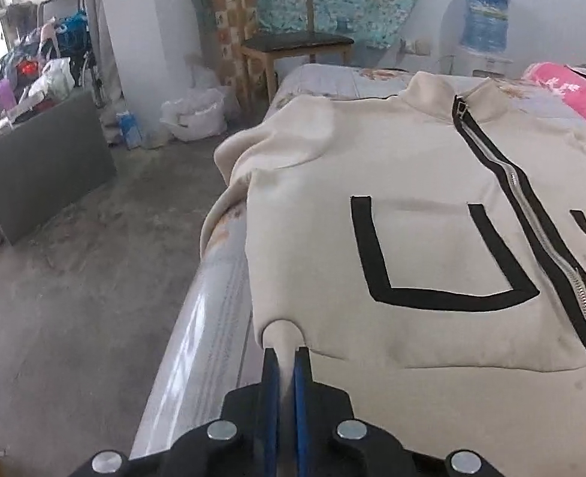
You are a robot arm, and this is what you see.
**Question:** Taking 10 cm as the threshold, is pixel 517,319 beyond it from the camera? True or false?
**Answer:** true

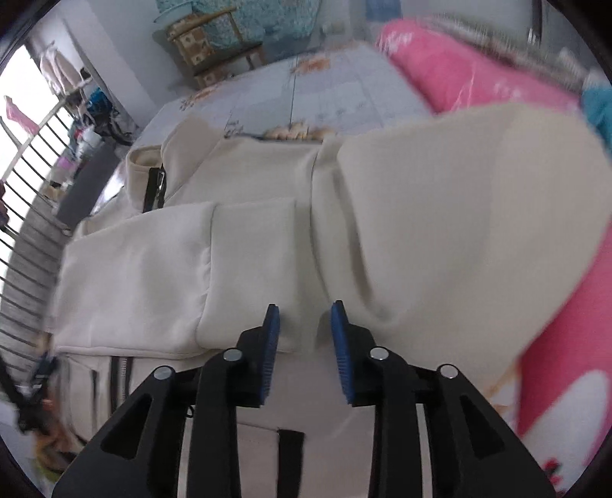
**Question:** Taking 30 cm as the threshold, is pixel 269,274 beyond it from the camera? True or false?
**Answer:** false

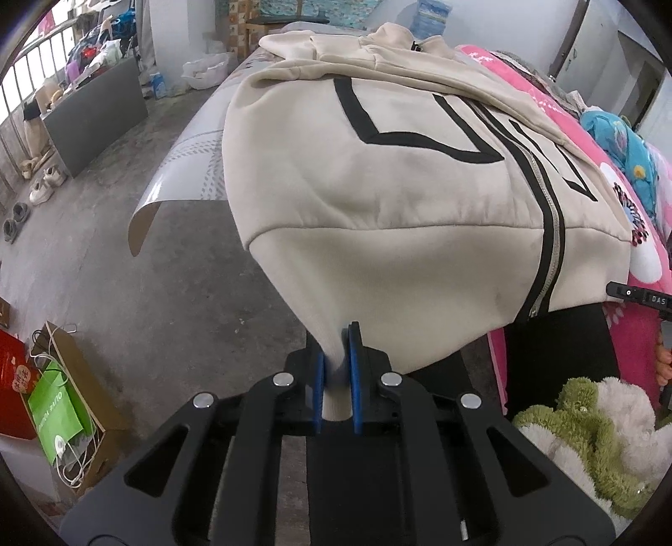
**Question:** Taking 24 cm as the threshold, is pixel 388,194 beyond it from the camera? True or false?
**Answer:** false

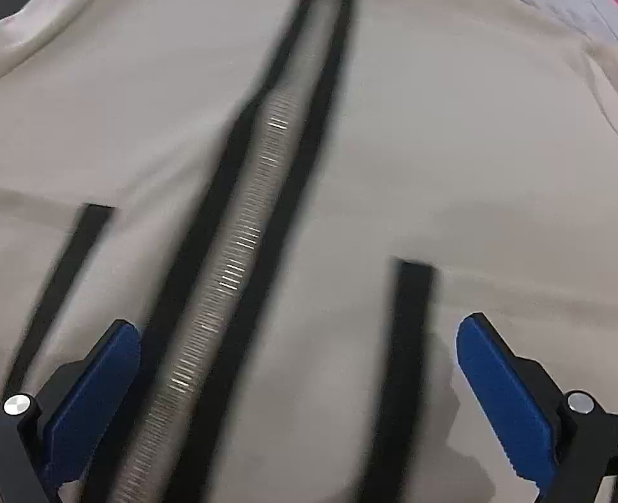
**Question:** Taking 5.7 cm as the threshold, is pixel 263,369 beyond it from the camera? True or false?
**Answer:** true

